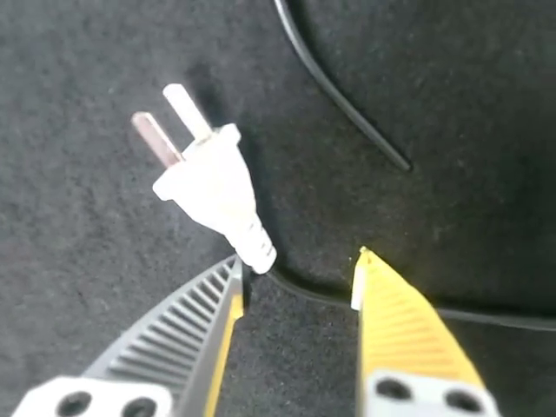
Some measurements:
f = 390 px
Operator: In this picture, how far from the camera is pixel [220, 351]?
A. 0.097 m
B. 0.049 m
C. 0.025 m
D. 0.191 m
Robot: A
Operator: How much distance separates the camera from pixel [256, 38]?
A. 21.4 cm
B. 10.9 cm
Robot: B
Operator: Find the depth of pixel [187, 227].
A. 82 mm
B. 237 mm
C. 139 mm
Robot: C
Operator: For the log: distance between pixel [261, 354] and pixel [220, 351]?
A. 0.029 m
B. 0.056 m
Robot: B
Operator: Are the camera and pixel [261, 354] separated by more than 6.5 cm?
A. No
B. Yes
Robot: B
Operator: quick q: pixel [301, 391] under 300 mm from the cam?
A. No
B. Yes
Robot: B
